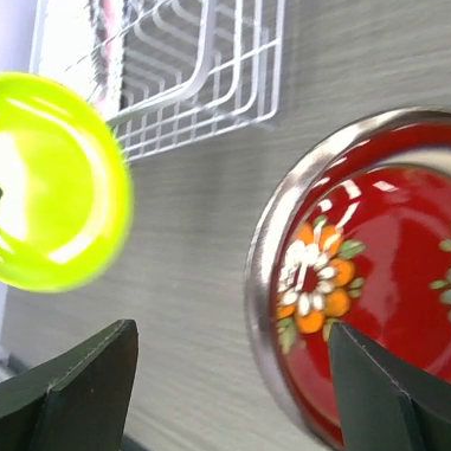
Q1. Which direction, left or right, would a camera pan that heads toward the glossy red floral plate at (x=420, y=230)? Format: JSON
A1. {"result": "right"}

Q2. Which direction, right or left, would a camera pan that heads toward the glossy red floral plate at (x=420, y=230)? Format: JSON
A2. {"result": "right"}

